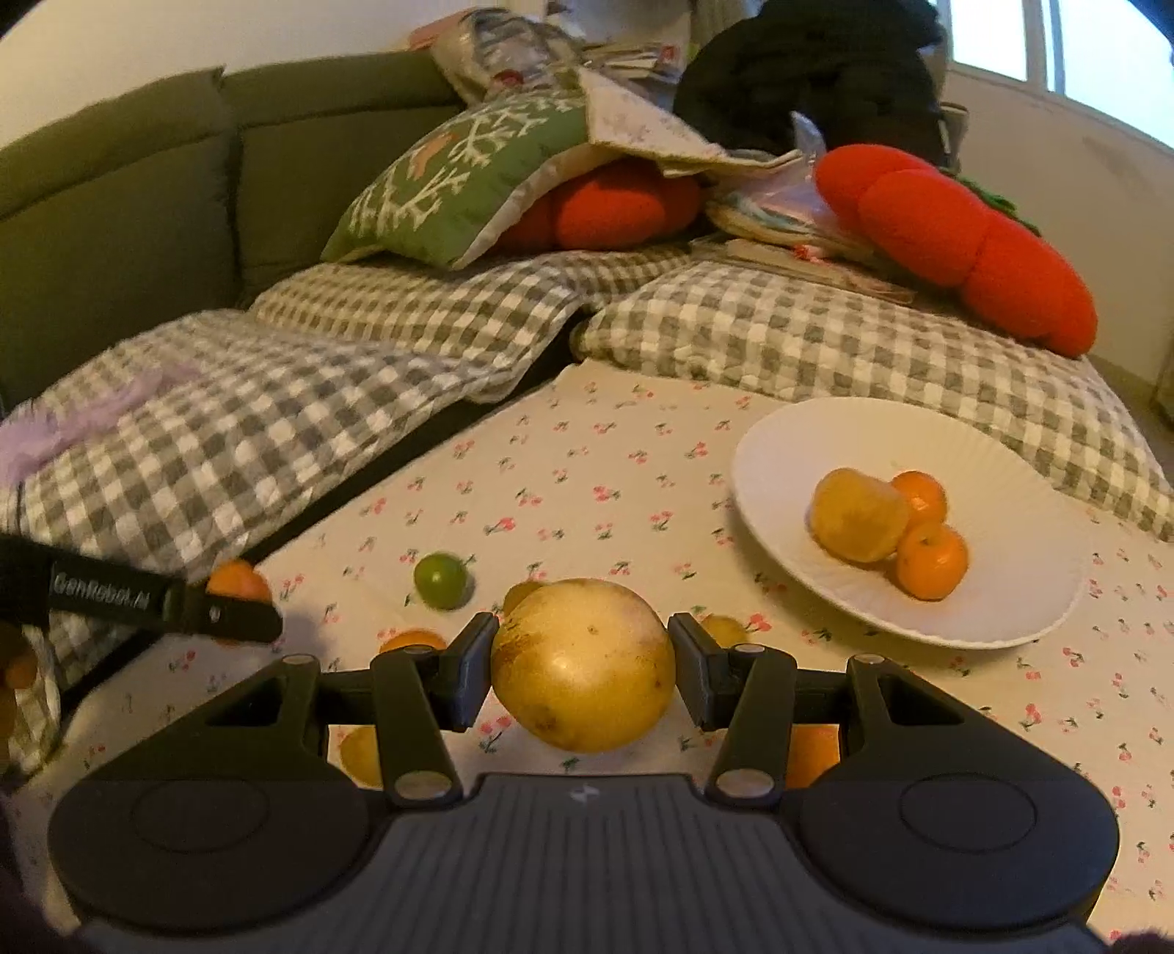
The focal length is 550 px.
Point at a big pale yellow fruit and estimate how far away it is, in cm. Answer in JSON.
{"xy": [580, 664], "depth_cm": 11.6}
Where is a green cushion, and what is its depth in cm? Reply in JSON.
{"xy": [323, 127], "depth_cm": 66.9}
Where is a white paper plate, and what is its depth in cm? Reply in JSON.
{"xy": [1021, 588], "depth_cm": 20.8}
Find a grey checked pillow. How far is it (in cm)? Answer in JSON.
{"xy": [752, 329], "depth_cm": 41.1}
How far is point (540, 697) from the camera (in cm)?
11.5
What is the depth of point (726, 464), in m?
0.35
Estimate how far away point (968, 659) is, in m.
0.21
